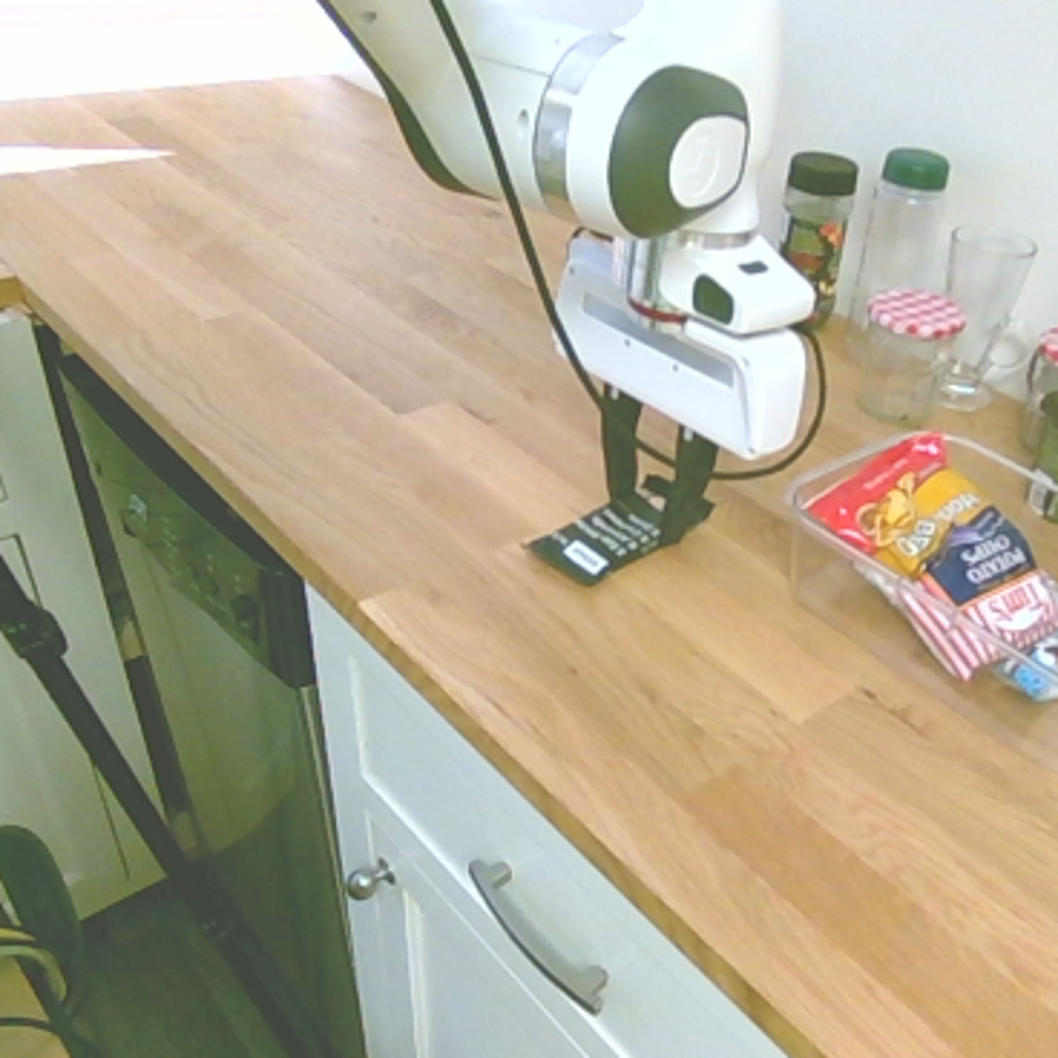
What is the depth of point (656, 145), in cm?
54.1
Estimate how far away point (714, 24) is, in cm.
57.4
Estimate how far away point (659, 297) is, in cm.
66.8
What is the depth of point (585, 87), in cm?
54.1
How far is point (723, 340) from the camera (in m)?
0.66
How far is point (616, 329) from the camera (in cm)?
73.6
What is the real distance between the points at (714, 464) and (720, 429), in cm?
5.1
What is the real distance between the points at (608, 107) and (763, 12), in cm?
12.2
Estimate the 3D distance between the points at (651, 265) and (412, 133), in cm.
15.0
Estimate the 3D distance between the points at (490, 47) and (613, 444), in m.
0.28
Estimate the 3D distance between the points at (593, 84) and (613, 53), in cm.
2.1
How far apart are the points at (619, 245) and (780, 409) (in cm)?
13.8
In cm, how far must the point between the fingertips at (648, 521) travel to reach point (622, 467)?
4.3
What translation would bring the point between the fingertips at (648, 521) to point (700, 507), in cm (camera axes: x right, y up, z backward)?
3.7, 0.7, 3.5
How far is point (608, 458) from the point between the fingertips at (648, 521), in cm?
5.3
